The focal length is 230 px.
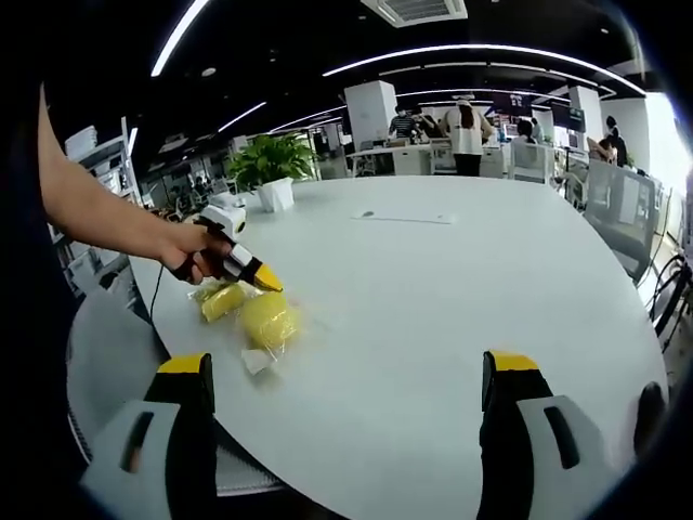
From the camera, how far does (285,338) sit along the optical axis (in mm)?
288

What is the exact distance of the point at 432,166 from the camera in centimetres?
290.2

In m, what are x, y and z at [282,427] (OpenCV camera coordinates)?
(-0.066, 0.173, 0.174)

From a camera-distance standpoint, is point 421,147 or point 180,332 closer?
point 180,332

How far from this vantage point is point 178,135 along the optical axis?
174.09 inches

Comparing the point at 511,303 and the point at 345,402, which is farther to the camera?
the point at 511,303

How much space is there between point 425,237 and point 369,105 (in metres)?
5.78

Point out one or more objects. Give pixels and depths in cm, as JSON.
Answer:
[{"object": "flat white sheet", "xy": [406, 217], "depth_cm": 58.9}, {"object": "white round table", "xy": [455, 281], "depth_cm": 32.8}, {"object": "potted plant", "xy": [266, 161], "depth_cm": 75.2}]

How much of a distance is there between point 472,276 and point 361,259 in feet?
0.69

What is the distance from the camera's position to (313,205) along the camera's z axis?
2.847 feet

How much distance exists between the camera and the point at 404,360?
22.8cm

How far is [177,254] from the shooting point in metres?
0.27

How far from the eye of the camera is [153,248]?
23.6cm

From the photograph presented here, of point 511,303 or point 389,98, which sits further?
point 389,98

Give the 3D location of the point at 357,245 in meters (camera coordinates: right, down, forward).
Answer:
(0.021, -0.022, 0.497)

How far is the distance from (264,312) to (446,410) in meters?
0.24

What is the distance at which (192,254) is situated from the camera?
0.29 metres

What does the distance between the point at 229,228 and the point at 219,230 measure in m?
0.02
